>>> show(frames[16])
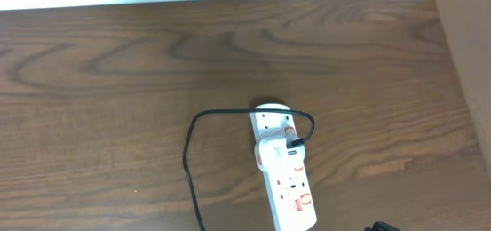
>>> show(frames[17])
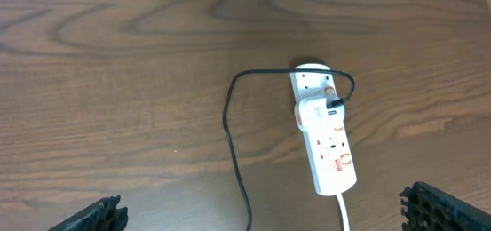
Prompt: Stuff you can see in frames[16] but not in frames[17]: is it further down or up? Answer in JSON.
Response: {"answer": "up"}

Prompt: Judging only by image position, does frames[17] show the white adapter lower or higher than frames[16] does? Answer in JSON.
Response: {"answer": "higher"}

